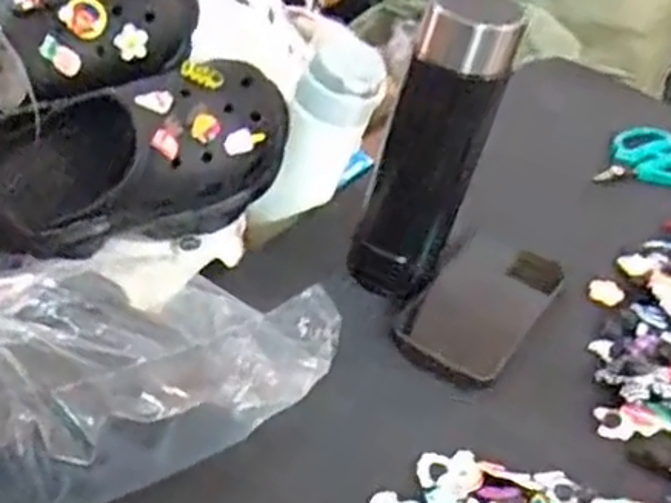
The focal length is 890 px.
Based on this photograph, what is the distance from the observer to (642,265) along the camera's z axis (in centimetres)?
73.5

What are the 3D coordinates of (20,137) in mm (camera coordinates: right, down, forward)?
(-211, -76, 580)

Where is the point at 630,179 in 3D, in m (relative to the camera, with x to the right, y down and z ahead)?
(0.259, -0.060, 0.862)

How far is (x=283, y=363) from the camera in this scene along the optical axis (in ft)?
1.633

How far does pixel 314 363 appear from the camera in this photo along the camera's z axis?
1.677 feet

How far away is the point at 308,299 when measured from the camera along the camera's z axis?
532mm

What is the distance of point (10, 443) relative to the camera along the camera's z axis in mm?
371

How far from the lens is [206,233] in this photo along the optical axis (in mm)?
669

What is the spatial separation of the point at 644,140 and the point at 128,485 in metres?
0.638

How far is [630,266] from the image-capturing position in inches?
28.92

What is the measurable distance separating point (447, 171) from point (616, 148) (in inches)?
12.29

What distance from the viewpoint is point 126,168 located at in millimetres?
596

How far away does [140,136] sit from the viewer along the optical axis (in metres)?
0.595

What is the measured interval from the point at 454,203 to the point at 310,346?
0.585 feet

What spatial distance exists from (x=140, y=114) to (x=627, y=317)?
1.257ft

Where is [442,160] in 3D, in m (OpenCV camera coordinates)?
(0.068, -0.058, 0.625)
